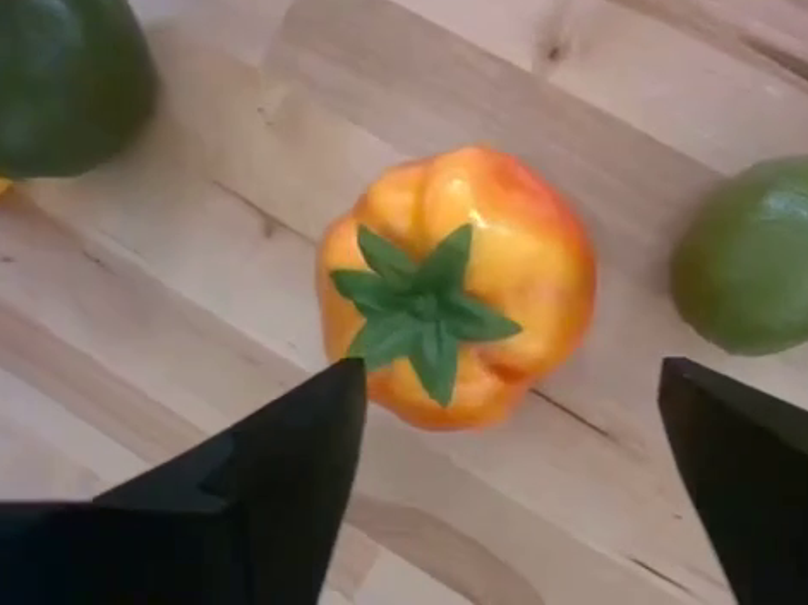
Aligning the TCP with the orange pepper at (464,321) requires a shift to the left.
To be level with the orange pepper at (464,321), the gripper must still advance 3 cm.
